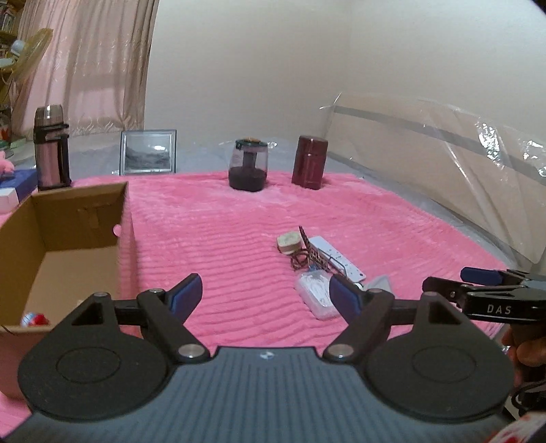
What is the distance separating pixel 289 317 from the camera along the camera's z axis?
34.7cm

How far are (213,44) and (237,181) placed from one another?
100.9 centimetres

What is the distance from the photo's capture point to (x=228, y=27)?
3.935 feet

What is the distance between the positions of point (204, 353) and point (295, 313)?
0.316 m

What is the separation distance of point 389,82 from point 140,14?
6.556ft

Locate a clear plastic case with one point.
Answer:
(315, 294)

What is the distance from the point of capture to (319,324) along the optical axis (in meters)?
0.337

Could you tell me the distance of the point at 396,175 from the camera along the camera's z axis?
1230 mm

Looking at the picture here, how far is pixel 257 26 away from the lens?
1.257 metres

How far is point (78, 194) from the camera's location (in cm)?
36.2

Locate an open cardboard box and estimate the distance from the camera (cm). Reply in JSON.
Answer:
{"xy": [78, 218], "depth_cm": 37.7}

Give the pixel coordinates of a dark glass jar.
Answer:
[247,163]

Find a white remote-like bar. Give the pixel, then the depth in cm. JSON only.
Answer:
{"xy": [337, 258], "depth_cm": 48.5}

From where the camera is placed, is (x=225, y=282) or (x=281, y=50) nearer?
(x=225, y=282)

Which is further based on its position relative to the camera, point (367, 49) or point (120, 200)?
point (367, 49)

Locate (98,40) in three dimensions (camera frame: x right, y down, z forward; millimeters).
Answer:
(-1400, -1464, 1374)

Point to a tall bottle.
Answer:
[51, 146]

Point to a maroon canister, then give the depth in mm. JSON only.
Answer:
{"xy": [309, 162], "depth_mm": 881}

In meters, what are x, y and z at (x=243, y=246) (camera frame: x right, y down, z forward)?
(-0.046, 0.059, 0.500)

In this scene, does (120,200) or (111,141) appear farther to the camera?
(111,141)

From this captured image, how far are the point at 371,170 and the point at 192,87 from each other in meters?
1.126

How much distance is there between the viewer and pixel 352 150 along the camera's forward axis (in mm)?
1521

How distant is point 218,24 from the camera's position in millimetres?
1167
